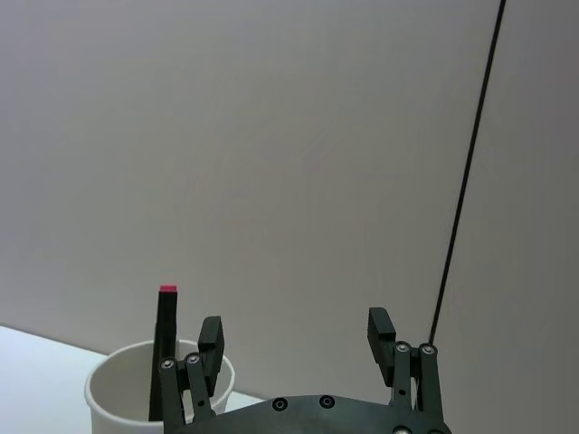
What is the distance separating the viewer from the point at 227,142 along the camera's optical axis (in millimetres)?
361

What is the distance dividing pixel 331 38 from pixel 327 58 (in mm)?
17

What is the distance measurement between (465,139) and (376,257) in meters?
0.130

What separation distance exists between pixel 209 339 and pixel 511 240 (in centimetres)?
28.1

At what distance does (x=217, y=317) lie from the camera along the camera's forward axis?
0.156 metres

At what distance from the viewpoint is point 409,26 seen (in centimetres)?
30.3

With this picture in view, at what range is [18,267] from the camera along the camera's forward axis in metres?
0.443

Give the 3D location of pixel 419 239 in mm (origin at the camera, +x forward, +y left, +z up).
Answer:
(328, -122, -20)

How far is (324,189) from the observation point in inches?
13.53

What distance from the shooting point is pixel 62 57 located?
38.7 centimetres

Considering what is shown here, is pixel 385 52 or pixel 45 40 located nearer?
pixel 385 52

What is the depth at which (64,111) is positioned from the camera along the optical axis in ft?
1.306

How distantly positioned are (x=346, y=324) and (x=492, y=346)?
0.134m

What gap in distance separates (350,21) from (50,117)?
0.344 metres

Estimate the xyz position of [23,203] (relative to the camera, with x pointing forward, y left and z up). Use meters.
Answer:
(0.429, 0.321, 0.016)

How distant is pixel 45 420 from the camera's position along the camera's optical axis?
1.060 feet

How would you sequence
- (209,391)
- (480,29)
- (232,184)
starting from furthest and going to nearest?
(232,184), (480,29), (209,391)

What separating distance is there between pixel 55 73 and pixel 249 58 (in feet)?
0.742

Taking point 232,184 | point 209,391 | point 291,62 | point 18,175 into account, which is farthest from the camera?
point 18,175

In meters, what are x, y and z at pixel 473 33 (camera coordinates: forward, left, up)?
(0.291, -0.154, 0.152)

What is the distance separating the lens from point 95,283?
42.2 cm

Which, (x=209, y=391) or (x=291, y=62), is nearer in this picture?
(x=209, y=391)

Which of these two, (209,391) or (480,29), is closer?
(209,391)
